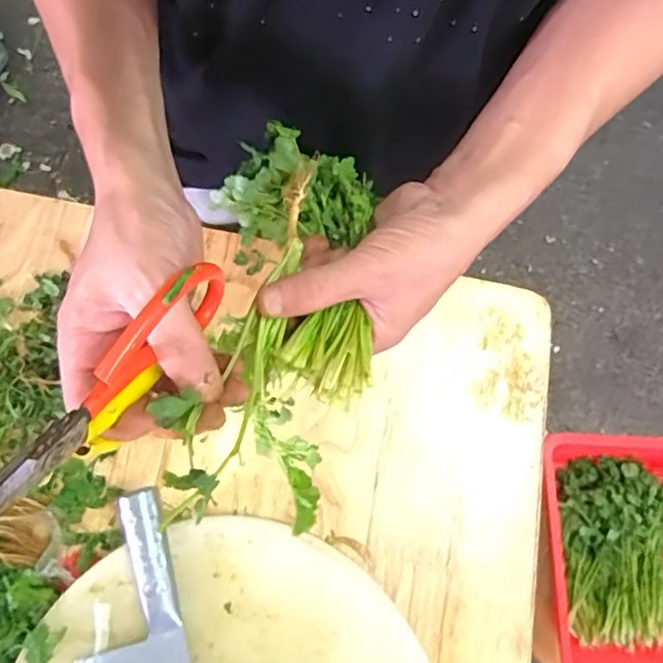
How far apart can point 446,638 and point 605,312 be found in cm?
110.0

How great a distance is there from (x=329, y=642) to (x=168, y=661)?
0.438 ft

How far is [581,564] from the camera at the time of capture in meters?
0.887

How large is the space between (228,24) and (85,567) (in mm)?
471

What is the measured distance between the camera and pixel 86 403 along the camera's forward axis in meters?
0.238

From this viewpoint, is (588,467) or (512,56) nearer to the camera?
(512,56)

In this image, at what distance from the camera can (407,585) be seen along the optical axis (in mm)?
580

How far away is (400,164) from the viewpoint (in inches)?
15.71

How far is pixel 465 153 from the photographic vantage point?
0.343 m

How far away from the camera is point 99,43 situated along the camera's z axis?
0.983 ft

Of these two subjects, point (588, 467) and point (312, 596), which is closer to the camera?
point (312, 596)

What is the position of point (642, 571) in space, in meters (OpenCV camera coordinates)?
(0.407, 0.311, 0.879)

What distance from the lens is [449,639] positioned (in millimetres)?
576

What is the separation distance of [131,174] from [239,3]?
0.418 feet

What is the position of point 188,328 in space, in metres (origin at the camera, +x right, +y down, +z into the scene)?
(-0.069, -0.003, 0.268)

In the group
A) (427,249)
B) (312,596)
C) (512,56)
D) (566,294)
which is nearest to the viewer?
(427,249)

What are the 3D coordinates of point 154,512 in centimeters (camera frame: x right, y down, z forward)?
(-15.2, 14.7, 49.7)

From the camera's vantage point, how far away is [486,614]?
58.4 centimetres

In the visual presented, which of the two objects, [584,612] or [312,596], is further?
[584,612]

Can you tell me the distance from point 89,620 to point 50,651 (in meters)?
0.036

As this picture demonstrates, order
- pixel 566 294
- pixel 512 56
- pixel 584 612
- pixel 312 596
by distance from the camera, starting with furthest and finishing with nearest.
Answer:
pixel 566 294 > pixel 584 612 > pixel 312 596 > pixel 512 56

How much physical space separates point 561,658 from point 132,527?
0.591 meters

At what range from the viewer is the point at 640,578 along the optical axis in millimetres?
880
